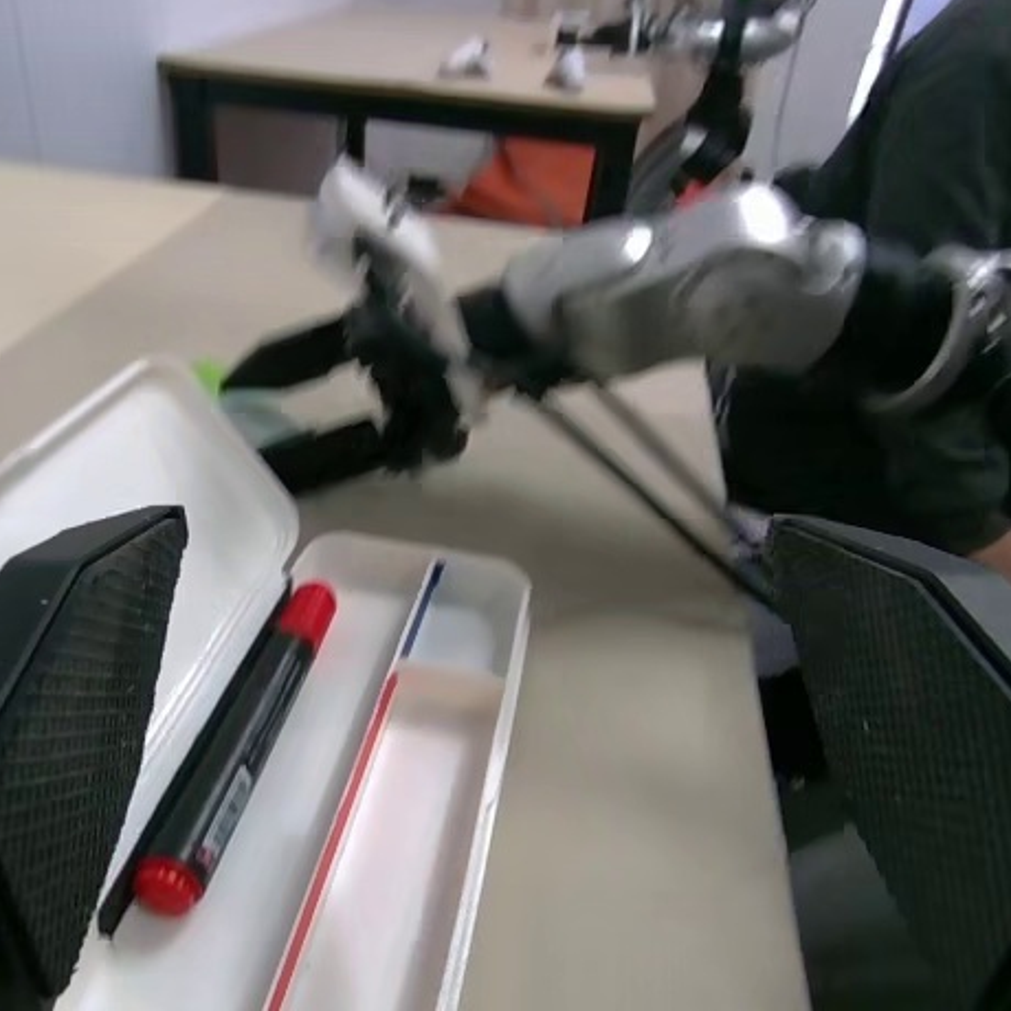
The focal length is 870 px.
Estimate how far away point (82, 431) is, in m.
0.262
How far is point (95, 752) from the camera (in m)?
0.076
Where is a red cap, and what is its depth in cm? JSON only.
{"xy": [306, 616], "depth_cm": 29.8}
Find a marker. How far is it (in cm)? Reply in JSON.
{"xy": [181, 862], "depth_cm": 21.5}
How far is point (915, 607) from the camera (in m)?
0.075
